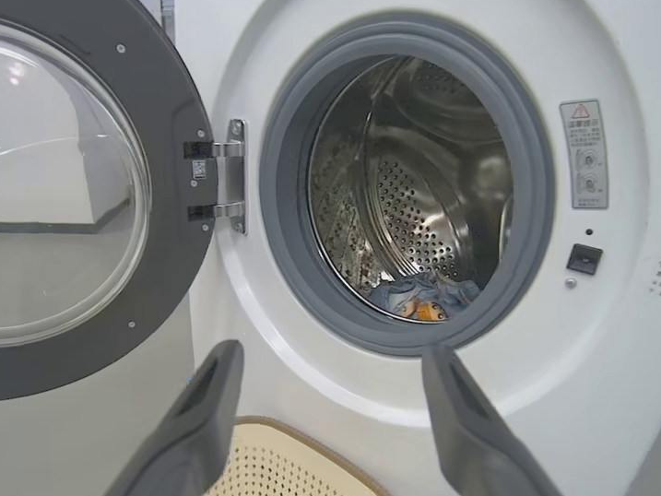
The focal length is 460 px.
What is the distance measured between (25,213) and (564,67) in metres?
0.46

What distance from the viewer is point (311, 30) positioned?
44.9 centimetres

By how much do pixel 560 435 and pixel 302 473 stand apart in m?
0.33

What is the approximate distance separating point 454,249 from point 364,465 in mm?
389

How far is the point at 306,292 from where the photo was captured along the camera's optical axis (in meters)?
0.55

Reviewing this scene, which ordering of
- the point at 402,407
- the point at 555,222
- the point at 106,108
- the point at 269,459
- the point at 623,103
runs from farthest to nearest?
the point at 269,459 → the point at 402,407 → the point at 106,108 → the point at 555,222 → the point at 623,103

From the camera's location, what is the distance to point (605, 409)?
35.7 centimetres

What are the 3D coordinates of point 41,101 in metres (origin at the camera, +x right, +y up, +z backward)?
(-0.250, 0.127, -0.387)

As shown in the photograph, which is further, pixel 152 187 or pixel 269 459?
pixel 269 459

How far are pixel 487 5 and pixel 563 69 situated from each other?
7.5 centimetres

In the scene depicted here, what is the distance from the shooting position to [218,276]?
0.60 meters

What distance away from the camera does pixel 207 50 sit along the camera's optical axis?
1.680ft

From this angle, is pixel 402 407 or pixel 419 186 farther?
pixel 419 186

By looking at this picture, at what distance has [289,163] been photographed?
1.764 feet

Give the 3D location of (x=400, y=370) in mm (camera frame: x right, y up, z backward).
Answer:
(77, -135, -489)

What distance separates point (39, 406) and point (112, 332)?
1.301ft

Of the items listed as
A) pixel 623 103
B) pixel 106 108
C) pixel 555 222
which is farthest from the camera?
pixel 106 108

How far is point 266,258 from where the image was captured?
0.57 m

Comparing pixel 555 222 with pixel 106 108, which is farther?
pixel 106 108

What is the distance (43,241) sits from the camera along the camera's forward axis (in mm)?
421

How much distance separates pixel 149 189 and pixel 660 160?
17.38 inches

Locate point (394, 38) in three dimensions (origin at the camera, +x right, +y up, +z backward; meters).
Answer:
(0.054, 0.178, -0.397)

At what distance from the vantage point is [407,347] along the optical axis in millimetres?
475
